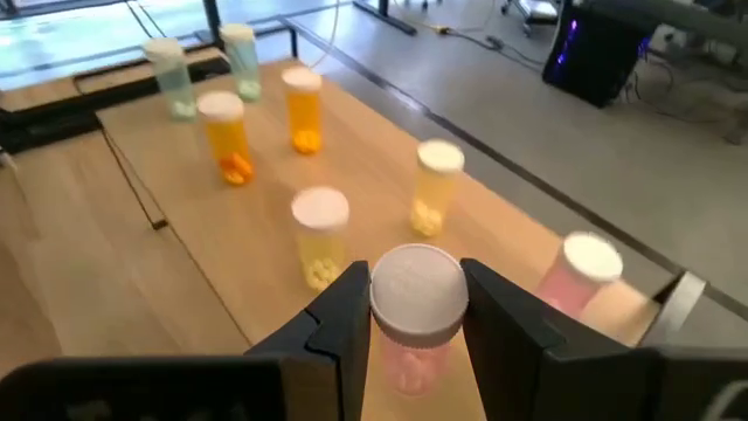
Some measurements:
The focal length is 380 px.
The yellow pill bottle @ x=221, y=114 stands 6 cm high.
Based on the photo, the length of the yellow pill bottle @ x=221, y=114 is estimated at 6 cm.
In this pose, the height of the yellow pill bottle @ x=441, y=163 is 7 cm.
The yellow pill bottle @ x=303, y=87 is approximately 2 cm in width.
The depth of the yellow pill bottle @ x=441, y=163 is 21 cm.
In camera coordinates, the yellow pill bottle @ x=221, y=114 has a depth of 23 cm.
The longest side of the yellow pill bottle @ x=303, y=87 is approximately 7 cm.
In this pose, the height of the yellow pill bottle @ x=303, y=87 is 6 cm.
